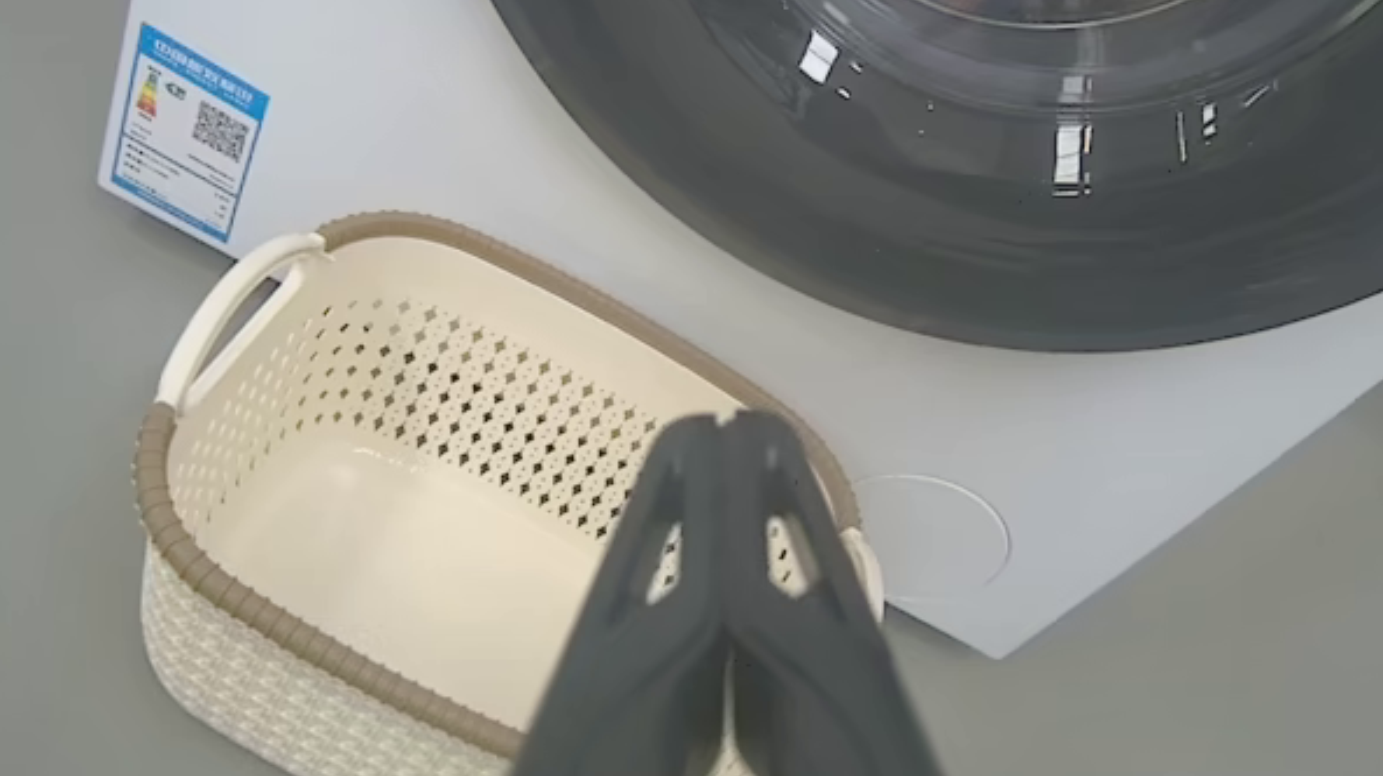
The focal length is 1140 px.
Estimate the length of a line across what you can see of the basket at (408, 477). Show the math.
Real span ~ 23.6 cm
Endpoints: (222, 732), (558, 273)
Span in pixels = sqrt((558 - 222)**2 + (732 - 273)**2) = 569 px
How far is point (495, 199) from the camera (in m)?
0.546
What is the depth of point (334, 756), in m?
0.409
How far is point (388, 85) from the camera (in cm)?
52.1
